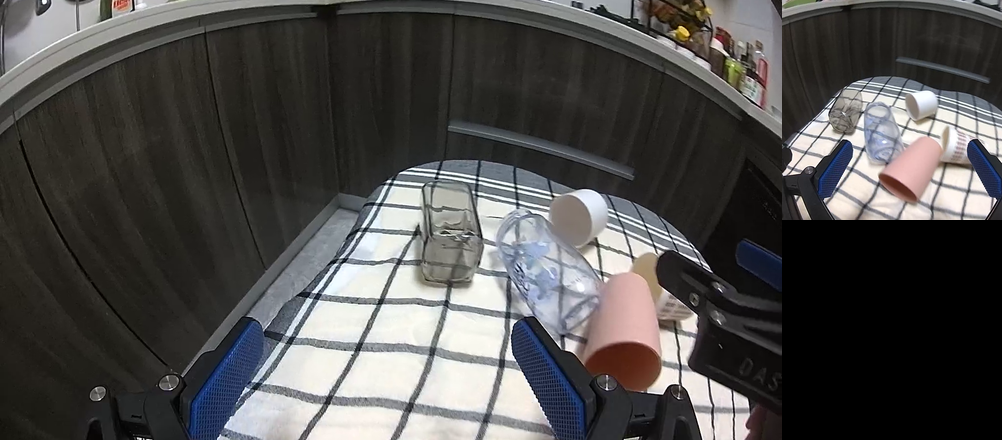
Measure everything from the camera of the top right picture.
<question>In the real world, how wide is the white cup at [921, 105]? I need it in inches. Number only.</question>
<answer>3.2</answer>
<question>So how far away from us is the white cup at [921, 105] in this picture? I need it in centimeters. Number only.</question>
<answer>31.0</answer>
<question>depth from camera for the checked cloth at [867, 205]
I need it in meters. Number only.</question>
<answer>0.174</answer>
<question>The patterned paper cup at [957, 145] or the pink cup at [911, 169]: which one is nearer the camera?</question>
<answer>pink cup</answer>
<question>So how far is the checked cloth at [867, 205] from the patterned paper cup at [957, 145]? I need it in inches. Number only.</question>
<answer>7.3</answer>
